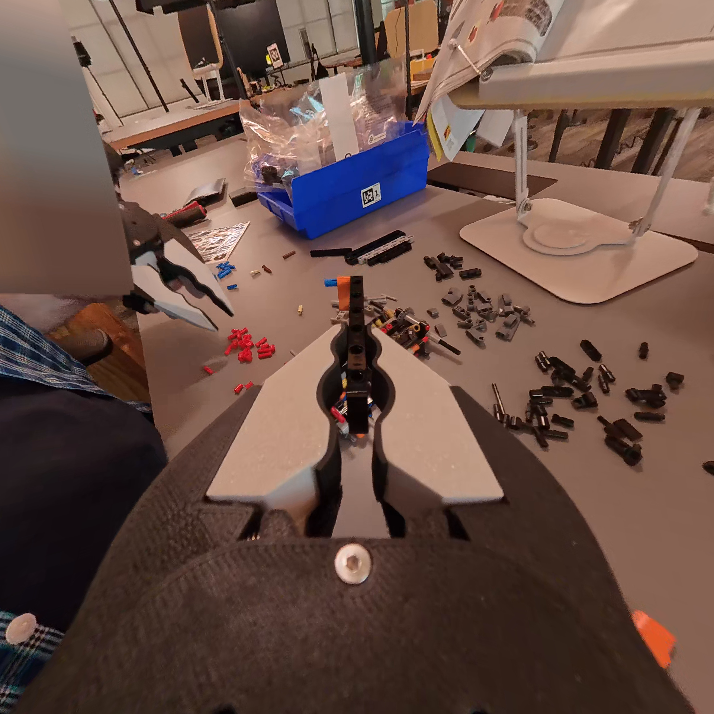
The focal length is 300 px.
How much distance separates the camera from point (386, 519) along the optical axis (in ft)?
0.684

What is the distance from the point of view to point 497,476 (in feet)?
0.222

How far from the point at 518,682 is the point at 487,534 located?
0.82 inches

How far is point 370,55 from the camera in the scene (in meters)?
0.925

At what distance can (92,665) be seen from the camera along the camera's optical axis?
0.039m

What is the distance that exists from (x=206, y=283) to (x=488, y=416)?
34.5 centimetres

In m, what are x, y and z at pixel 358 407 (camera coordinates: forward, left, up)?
(0.119, -0.001, -0.020)

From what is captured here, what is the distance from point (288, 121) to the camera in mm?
477

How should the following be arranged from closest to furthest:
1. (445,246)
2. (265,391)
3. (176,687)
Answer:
(176,687)
(265,391)
(445,246)

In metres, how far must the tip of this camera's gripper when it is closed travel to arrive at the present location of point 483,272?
0.291

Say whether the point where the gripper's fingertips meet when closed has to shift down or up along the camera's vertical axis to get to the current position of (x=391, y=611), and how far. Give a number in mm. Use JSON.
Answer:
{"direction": "down", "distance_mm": 52}

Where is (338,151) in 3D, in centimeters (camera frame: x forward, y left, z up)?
(46.8, 2.8, 32.0)

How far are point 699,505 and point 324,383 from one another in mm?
247

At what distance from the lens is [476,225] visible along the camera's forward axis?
0.452 m

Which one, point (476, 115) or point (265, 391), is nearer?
point (265, 391)

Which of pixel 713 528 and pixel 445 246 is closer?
pixel 713 528

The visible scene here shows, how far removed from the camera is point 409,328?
0.292 meters

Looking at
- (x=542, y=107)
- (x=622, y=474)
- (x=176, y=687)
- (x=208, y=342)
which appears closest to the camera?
(x=176, y=687)

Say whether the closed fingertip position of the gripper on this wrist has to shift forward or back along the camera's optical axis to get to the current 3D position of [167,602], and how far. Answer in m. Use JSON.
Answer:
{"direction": "back", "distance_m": 0.108}

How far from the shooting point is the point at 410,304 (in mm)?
363

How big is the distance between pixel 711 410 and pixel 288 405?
305mm

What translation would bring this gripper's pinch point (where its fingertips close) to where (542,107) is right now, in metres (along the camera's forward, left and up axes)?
(0.136, -0.178, 0.226)

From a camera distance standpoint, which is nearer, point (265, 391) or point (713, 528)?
point (265, 391)

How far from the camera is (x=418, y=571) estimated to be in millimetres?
49

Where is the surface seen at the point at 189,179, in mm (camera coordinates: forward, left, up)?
(1081, 604, 641)

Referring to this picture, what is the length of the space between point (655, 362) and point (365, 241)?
389 millimetres

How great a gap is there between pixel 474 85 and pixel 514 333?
280 millimetres
